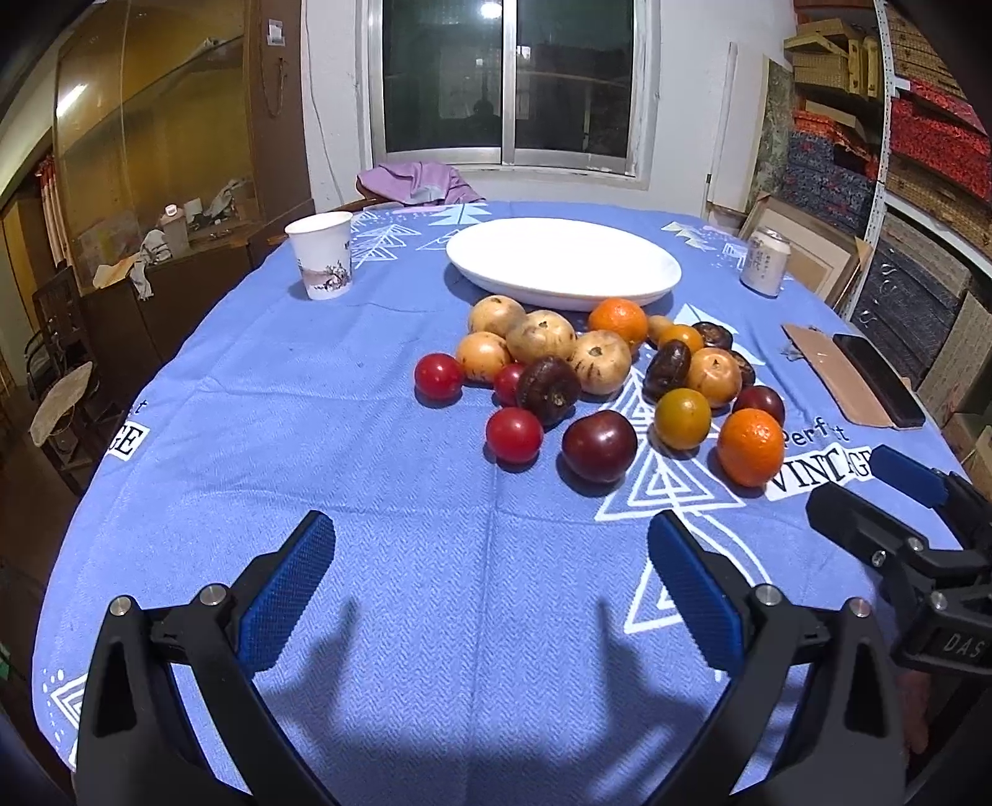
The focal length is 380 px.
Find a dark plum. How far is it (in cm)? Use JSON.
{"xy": [599, 445], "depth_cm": 18.3}
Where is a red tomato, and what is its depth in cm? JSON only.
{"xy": [513, 434], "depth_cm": 19.9}
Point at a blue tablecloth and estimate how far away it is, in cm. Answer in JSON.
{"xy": [310, 434], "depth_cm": 22.2}
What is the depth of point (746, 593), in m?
0.06
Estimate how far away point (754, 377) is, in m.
0.25
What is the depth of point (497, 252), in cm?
43.8
